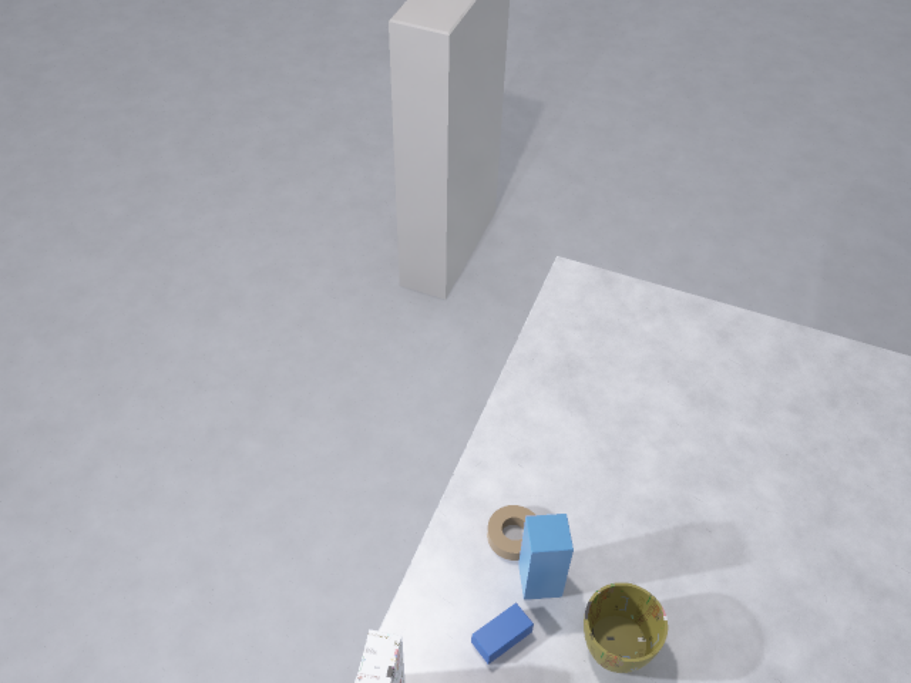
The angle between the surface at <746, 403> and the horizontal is 0°.
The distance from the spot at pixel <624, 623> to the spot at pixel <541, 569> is 12.6 centimetres.
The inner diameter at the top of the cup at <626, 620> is 8.4 centimetres.
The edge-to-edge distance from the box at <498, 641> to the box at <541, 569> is 1.7 centimetres.
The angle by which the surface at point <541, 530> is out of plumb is 90°.
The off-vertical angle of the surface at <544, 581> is 0°.
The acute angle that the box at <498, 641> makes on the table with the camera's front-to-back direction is 52°.
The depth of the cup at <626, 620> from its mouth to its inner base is 5.8 centimetres.
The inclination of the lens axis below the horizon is 49°.
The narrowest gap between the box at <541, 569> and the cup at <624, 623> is 3.7 centimetres.
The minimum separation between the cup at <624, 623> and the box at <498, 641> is 5.6 centimetres.
